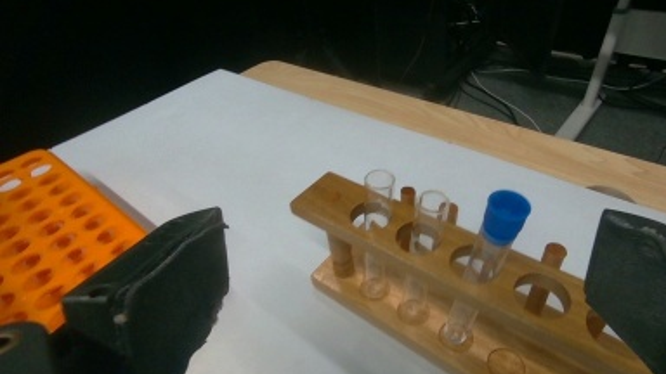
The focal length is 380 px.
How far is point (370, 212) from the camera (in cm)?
19.5
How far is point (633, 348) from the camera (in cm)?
7.6
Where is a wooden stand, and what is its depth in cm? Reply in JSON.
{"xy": [541, 361], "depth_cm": 20.7}
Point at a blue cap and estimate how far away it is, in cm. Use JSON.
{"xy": [509, 206], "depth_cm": 14.5}
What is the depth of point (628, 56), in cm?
174.9
